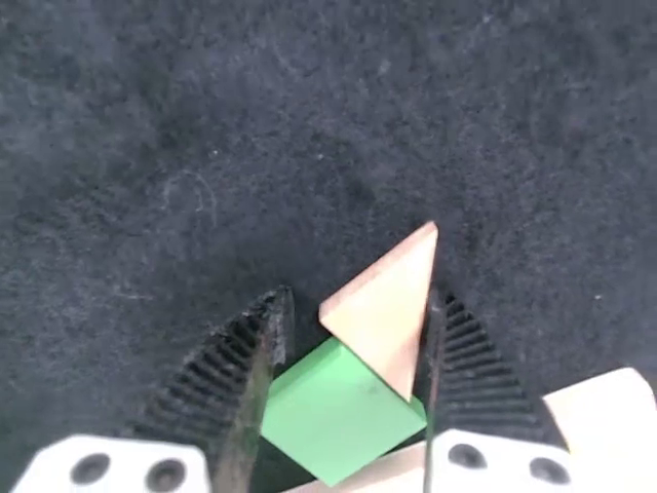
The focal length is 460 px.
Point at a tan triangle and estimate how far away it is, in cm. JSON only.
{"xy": [385, 303], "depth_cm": 11.8}
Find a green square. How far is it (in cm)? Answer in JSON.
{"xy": [335, 411], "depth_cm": 12.7}
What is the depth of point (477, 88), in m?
0.102
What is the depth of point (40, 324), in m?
0.125
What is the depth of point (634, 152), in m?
0.108
